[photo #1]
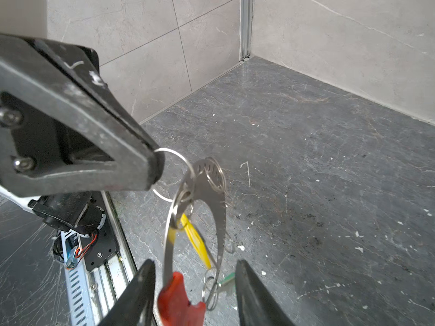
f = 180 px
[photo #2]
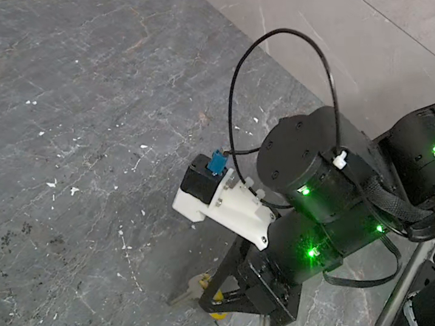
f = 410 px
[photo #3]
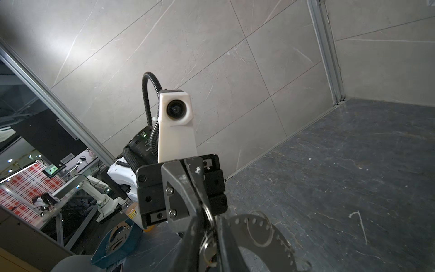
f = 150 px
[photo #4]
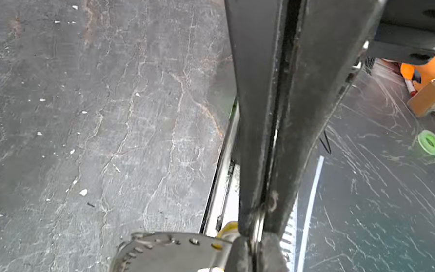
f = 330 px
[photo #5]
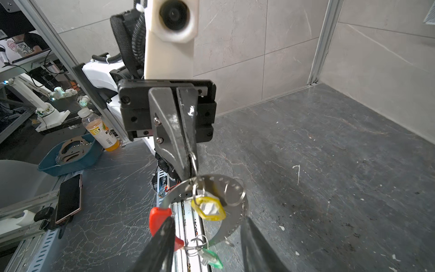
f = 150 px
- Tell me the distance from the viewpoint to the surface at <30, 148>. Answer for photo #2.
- 514 millimeters
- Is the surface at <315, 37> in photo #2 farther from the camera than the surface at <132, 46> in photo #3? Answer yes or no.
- Yes
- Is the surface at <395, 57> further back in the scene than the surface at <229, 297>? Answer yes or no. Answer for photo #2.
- Yes
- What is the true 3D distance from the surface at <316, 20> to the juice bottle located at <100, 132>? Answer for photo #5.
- 1025 millimeters
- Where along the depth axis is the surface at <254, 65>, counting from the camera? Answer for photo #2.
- 798 millimeters
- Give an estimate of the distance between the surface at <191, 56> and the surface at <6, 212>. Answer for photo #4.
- 344 millimeters
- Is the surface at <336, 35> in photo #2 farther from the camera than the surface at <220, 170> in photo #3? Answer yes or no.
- Yes
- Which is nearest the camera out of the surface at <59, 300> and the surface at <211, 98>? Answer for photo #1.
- The surface at <59, 300>
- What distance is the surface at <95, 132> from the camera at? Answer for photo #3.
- 639 millimeters
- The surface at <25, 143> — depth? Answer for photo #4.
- 452 millimeters
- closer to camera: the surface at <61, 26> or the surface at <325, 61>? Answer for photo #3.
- The surface at <61, 26>
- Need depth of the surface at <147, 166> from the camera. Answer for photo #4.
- 481 millimeters
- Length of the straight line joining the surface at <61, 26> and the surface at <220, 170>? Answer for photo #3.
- 726 millimeters
